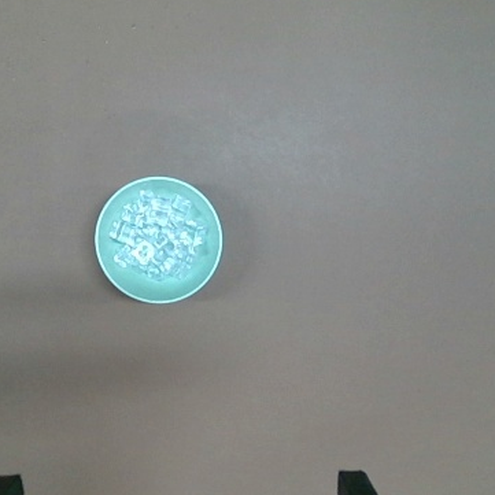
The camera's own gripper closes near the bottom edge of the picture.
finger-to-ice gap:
44.3 centimeters.
